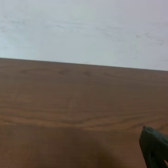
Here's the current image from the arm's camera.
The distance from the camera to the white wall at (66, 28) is 549 mm.
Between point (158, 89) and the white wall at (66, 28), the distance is 383 mm.
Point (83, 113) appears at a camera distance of 372 mm.
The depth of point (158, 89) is 535 mm.
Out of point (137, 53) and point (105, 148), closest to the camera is point (105, 148).
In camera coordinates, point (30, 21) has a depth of 521 mm.
